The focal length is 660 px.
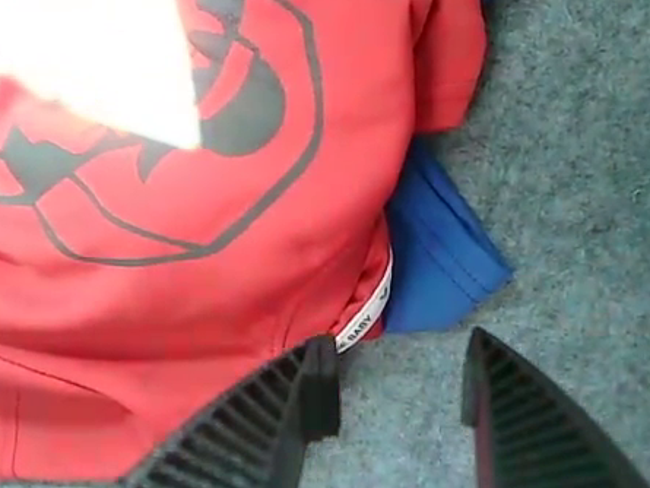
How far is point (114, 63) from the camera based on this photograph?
243 millimetres

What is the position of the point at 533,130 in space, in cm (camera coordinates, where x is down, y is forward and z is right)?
(-4.5, 25.5, 8.2)

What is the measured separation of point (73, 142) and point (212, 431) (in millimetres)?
164

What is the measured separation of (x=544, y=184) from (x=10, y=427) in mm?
253

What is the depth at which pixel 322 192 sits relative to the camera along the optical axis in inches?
8.75

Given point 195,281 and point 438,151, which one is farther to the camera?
point 438,151

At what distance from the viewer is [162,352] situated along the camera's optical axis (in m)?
0.25

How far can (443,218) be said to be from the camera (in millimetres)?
257

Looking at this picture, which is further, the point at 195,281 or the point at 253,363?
the point at 253,363

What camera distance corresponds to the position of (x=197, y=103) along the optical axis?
0.24 m

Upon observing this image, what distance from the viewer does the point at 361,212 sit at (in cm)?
22.2

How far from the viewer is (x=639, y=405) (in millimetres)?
249

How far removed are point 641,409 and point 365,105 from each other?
158 mm

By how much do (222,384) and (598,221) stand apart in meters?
0.16

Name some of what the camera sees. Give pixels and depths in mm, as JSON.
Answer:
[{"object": "red shirt", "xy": [202, 332], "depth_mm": 244}]

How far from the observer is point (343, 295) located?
0.782 ft

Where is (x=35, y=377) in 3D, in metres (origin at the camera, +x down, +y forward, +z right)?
(0.051, 0.259, -0.109)
